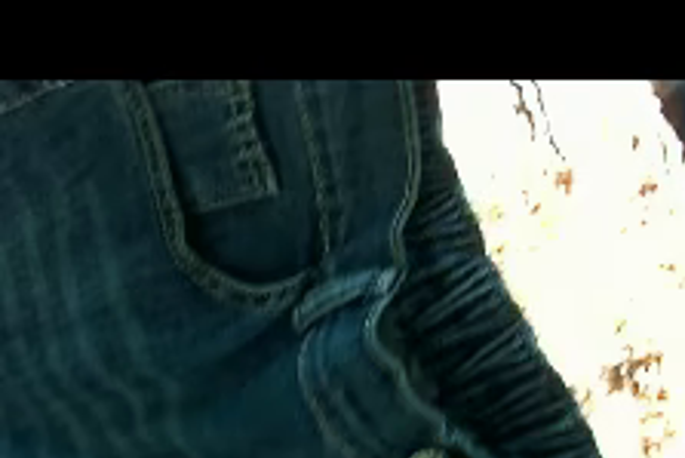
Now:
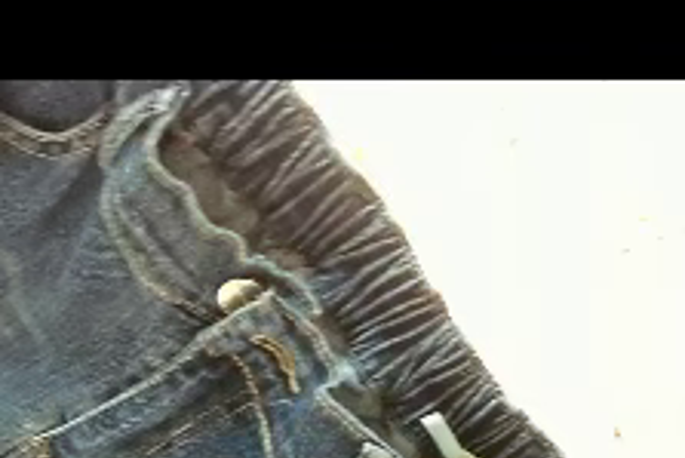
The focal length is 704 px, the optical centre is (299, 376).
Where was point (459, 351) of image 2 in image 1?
out of view
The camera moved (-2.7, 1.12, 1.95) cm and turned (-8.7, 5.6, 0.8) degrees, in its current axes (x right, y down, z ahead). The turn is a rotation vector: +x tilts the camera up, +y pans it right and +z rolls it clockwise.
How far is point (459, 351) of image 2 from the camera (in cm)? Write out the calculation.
Same point in image 1: out of view, so can't triangulate
Depth by eye ≈ 24.2 cm
